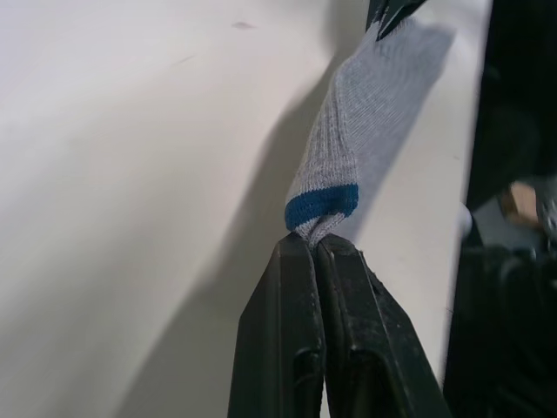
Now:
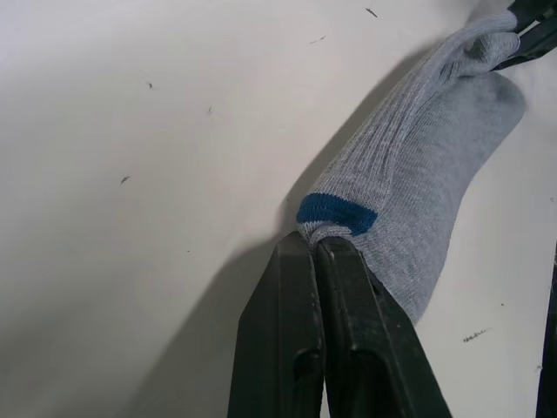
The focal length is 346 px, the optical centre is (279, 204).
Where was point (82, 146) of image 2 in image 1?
out of view
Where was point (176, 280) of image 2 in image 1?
[52, 296]
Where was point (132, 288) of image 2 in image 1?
[9, 310]
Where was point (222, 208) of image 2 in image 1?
[95, 227]
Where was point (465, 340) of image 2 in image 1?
hidden
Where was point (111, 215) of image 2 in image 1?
out of view
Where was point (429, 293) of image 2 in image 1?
hidden
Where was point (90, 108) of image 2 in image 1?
out of view
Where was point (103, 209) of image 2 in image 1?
out of view
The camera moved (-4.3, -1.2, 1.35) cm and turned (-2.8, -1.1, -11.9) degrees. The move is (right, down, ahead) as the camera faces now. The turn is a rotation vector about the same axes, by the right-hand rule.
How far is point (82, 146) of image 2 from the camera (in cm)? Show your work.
Same point in image 1: out of view, so can't triangulate
Depth by eye ≈ 9.2 cm
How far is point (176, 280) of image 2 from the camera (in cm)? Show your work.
Same point in image 1: (52, 296)
Lens distortion: small
With the camera's turn undone = (52, 296) rotated by (2.8, 1.1, 11.9) degrees = (51, 230)
Disparity in x = 51 - 176 = -125 px
Pixels from centre = 51 - 279 = -228 px
Depth = (focal length × move right - pixels from centre × move ahead) / disparity = (346 × (-4.3) - (-228) × 1.35) / (-125) = (-1487.8 - (-307.8)) / (-125) = -1180 / (-125) = 9.4 cm
